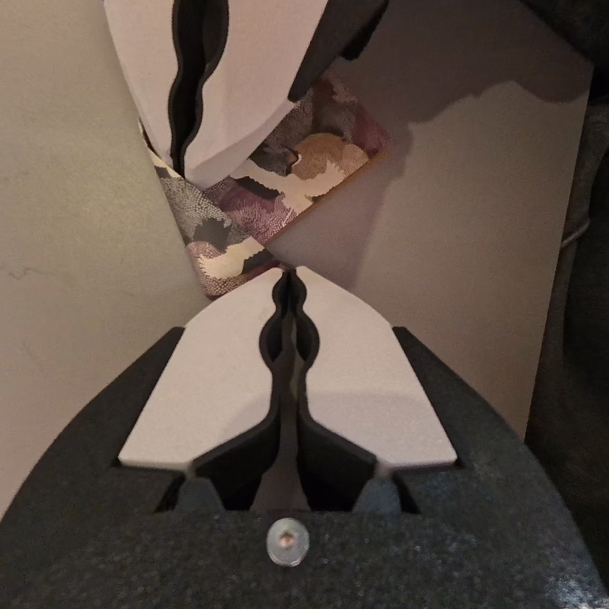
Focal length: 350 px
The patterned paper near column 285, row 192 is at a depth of 15 cm.
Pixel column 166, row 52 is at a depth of 10 cm.
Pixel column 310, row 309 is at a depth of 10 cm.
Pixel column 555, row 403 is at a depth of 17 cm.
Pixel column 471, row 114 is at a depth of 17 cm.
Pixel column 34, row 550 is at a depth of 5 cm.
